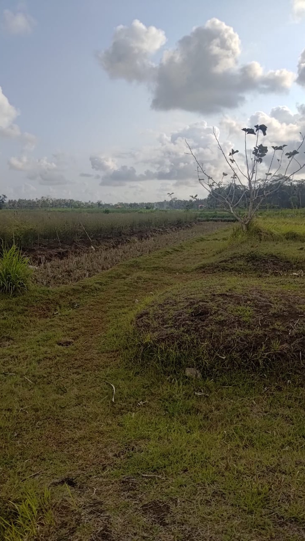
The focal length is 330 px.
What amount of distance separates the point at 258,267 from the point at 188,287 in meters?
2.43

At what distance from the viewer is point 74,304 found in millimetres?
5090

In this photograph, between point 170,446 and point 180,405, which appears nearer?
point 170,446

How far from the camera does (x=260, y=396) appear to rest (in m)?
2.68

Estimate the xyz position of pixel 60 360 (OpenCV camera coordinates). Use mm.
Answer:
(-961, 943, 3441)

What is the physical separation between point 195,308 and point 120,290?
2.32m

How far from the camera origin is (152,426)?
7.80 feet

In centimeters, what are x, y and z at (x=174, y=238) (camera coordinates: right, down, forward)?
(97, -137, 1416)

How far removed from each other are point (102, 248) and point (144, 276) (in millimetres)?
4488

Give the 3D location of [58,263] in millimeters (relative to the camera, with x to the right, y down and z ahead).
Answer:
(-2259, -160, 7848)

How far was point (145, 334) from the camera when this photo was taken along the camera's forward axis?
11.5ft

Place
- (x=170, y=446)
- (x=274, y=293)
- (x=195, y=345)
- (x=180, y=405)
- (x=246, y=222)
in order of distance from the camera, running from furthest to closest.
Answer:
(x=246, y=222) > (x=274, y=293) > (x=195, y=345) > (x=180, y=405) > (x=170, y=446)

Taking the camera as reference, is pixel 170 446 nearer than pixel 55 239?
Yes

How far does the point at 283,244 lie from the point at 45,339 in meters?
7.00

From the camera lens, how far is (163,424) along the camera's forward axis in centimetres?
241

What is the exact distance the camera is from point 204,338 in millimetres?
3174

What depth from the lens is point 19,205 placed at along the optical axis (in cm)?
3531

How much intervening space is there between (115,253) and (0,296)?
4837mm

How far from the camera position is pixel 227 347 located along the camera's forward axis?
3078mm

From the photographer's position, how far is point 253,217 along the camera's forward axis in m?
12.4

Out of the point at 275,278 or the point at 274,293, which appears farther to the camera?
the point at 275,278

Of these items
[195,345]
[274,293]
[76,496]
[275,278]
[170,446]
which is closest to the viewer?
[76,496]

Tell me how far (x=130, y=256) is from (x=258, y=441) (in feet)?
24.4
